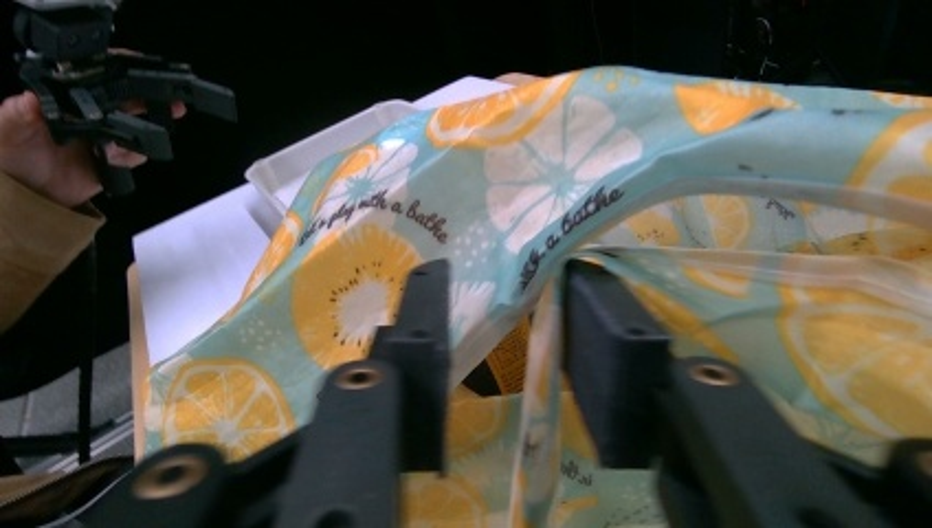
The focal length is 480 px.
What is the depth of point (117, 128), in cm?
32.4
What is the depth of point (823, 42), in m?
1.702
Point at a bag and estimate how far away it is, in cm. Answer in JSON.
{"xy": [779, 179], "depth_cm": 9.0}
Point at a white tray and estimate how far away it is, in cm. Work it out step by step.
Position in the image: (275, 172)
Opposite edges: (263, 192), (378, 104)
Size in the image = sqrt((378 - 263)^2 + (192 - 104)^2) = 145 px
Real size: about 17.8 cm
Depth = focal length * real size / size in the image = 480 * 17.8 / 145 = 58.9 cm
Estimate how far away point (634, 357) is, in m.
0.075
